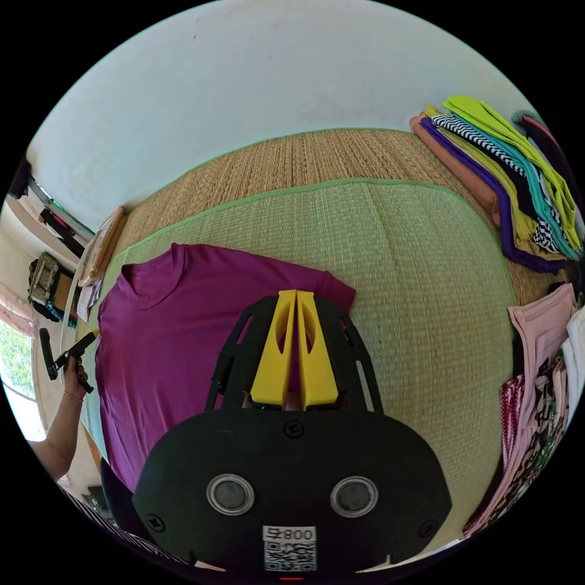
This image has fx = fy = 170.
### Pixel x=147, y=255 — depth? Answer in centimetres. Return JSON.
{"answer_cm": 28.9}

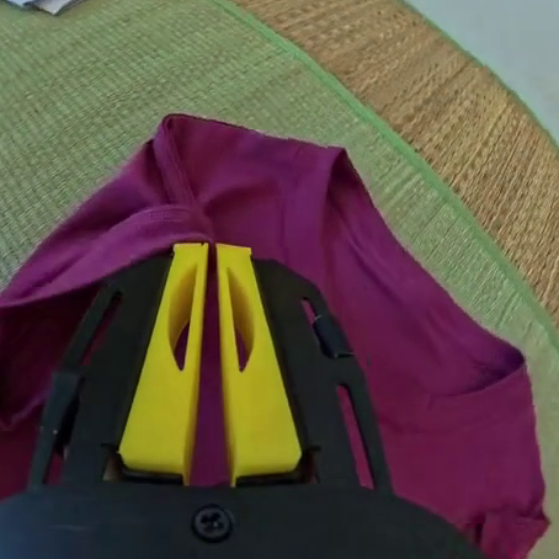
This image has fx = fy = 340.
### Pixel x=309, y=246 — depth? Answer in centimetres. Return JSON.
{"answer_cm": 20.8}

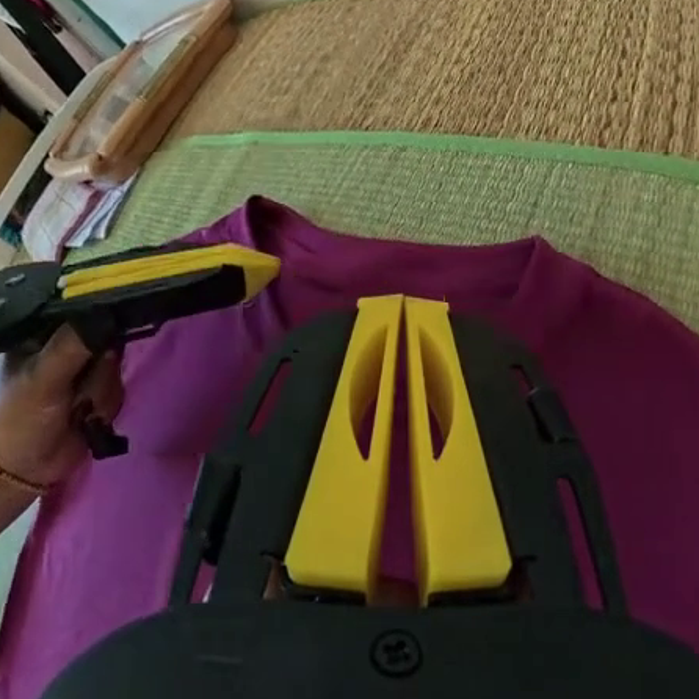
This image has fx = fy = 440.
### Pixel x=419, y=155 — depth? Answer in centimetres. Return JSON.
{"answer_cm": 25.5}

